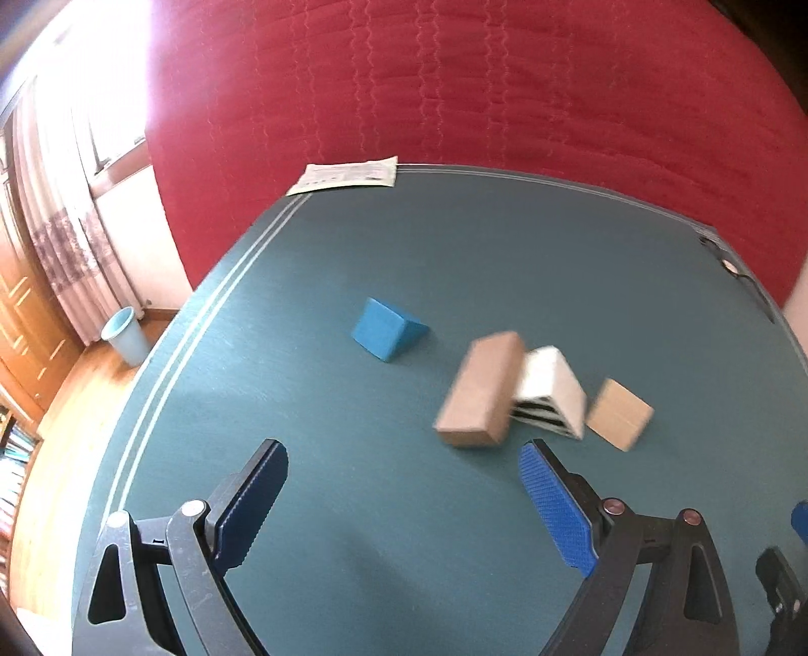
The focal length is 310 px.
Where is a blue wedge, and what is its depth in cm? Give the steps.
Pixel: (388, 334)
Edge pixels: (359, 318), (413, 347)
Size in pixels = sqrt((413 - 359)^2 + (347 - 318)^2) = 61 px
True size ≈ 3.7 cm
Distance = focal length * true size / size in pixels = 310 * 3.7 / 61 = 18.8 cm
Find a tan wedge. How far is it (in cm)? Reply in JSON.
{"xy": [620, 414], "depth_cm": 13.2}
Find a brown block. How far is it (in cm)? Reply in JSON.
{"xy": [480, 399], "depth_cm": 13.2}
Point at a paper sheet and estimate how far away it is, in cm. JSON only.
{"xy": [346, 174], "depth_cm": 37.7}
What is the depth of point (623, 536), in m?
0.053
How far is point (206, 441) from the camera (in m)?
0.145
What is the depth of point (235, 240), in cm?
57.1
